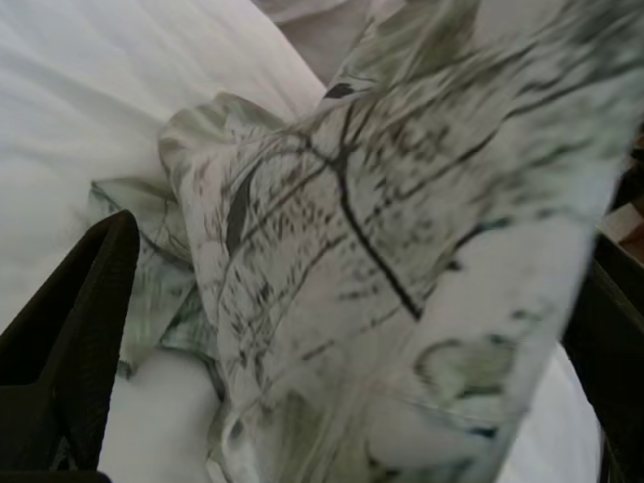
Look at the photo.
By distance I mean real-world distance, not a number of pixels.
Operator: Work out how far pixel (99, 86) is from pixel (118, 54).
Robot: 4.5 centimetres
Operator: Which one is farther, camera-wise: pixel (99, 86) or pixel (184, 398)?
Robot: Pixel (99, 86)
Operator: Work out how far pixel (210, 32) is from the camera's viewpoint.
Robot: 50.0 centimetres
